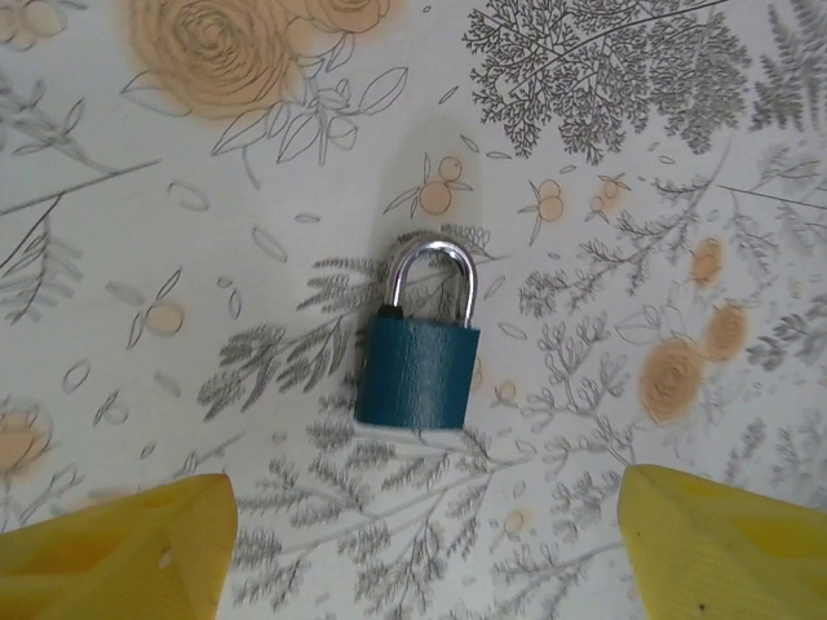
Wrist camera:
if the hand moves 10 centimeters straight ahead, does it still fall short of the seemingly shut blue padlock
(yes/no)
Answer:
no
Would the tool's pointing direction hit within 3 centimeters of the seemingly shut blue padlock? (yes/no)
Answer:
yes
